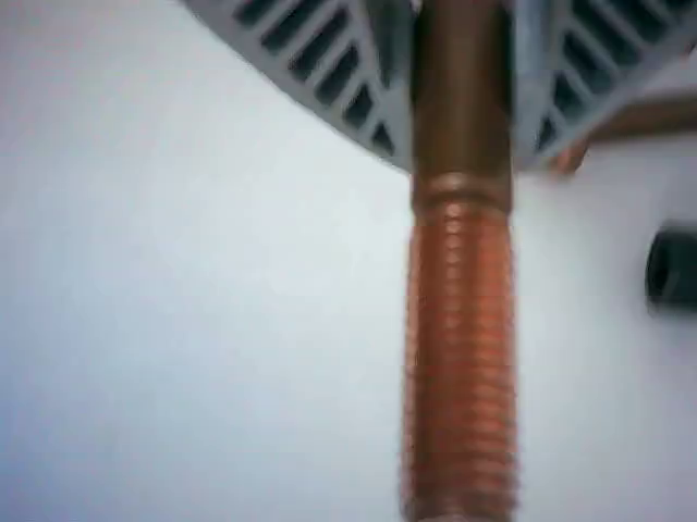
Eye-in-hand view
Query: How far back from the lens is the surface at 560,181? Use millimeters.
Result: 211 millimeters.
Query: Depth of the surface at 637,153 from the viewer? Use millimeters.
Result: 204 millimeters.
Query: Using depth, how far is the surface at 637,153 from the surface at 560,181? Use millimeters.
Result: 31 millimeters.
